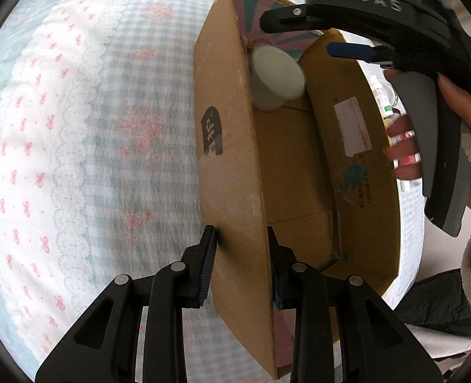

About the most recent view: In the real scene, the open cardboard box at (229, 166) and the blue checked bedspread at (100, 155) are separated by 0.104m, point to point.
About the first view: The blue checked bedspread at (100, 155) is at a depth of 0.117m.
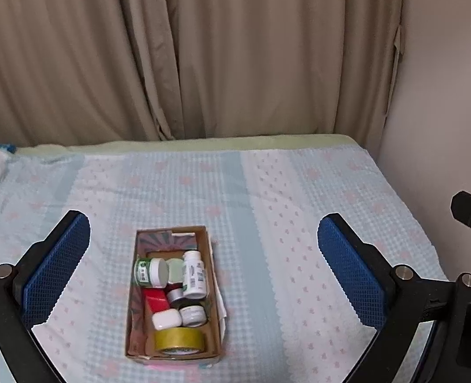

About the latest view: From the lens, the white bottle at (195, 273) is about 0.576m away.
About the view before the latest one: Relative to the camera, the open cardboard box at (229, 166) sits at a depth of 0.096m.
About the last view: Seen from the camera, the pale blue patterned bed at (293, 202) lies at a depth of 0.841m.
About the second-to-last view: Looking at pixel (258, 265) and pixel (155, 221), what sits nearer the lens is pixel (258, 265).
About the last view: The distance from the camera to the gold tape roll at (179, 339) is 0.456m.
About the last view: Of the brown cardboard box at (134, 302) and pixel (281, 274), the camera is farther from pixel (281, 274).
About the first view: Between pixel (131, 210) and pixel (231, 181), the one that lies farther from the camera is pixel (131, 210).
